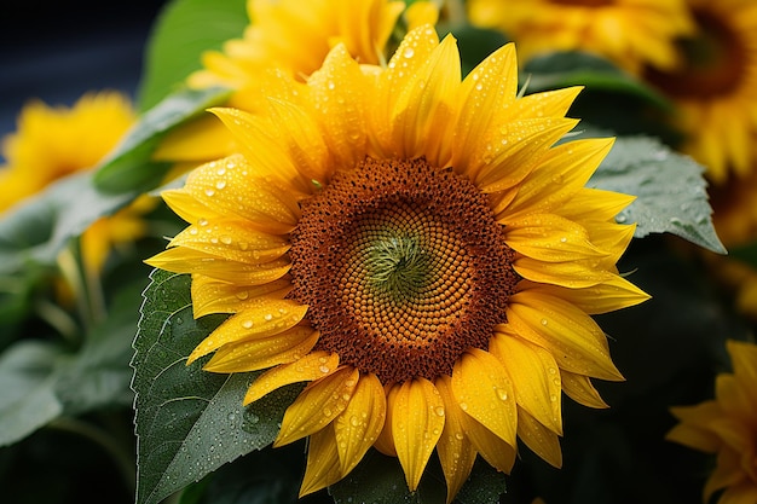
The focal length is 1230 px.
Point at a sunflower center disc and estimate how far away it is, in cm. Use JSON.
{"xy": [402, 267], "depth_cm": 41.6}
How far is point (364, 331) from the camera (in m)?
0.411
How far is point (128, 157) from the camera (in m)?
0.500
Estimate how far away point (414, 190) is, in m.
0.413
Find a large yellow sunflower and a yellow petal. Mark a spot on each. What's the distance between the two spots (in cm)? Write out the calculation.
Large yellow sunflower: pixel (409, 261), depth ~ 41.5 cm
Yellow petal: pixel (219, 266), depth ~ 39.3 cm
Difference in the image plane ~ 6.1 cm
Depth difference = 41.5 - 39.3 = 2.2 cm
Distance = sqrt(difference in the image plane**2 + depth difference**2) = sqrt(6.1**2 + 2.2**2) = 6.5 cm
